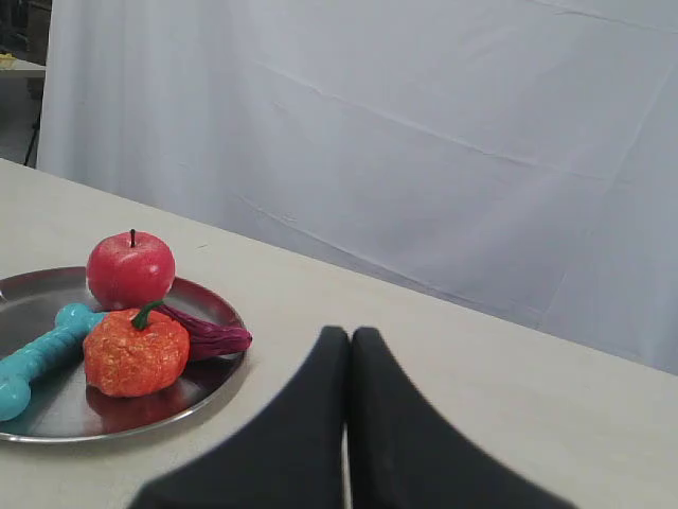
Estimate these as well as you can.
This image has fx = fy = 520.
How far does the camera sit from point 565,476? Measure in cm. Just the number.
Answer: 43.5
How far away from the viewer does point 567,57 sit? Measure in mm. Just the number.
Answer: 817
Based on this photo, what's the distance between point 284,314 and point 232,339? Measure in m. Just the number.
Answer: 0.120
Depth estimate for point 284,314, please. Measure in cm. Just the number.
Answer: 58.7
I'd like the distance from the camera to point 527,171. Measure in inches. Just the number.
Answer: 35.0
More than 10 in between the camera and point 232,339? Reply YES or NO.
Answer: YES.
